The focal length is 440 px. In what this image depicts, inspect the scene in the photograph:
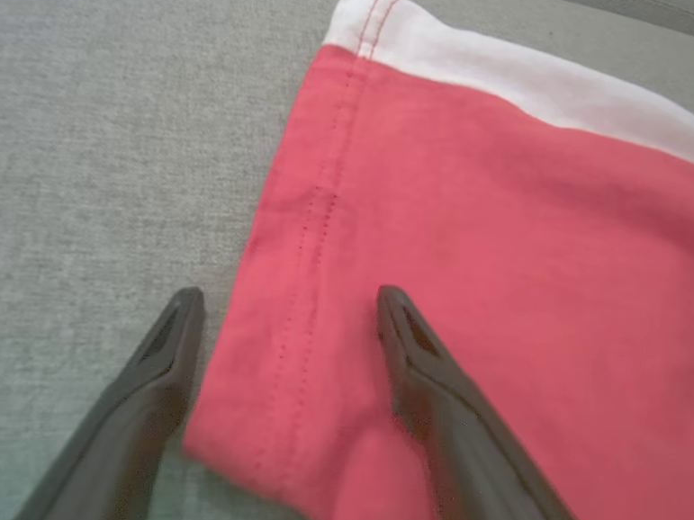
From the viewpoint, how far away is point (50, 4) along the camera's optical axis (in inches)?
5.32

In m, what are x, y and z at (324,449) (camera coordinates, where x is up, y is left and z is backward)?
(-0.037, 0.004, -0.086)

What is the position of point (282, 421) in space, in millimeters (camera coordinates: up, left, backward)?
(-32, 13, -86)

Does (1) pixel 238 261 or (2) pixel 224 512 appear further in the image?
(1) pixel 238 261

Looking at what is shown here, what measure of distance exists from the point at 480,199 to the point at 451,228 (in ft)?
0.053

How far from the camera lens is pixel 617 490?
10.0 cm

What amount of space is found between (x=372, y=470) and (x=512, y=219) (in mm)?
84

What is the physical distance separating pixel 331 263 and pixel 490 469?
57mm

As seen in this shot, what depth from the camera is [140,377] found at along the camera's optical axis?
73 millimetres

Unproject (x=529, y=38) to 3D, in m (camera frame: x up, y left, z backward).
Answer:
(0.113, -0.092, -0.236)

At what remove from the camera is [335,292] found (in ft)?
0.345

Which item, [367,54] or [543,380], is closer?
[543,380]

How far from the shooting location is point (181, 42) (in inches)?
5.58

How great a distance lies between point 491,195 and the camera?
0.452 feet

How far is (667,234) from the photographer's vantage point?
0.144 m

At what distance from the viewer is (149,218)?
10.4 centimetres

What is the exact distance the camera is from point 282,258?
106 millimetres

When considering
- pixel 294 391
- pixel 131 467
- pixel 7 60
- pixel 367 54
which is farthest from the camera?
pixel 367 54

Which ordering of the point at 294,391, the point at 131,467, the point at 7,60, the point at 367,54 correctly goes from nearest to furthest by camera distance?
the point at 131,467
the point at 294,391
the point at 7,60
the point at 367,54

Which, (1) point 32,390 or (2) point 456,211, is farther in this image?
(2) point 456,211

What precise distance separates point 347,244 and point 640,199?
0.095 metres

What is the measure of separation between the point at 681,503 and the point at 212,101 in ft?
0.512

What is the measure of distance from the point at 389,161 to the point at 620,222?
0.242ft
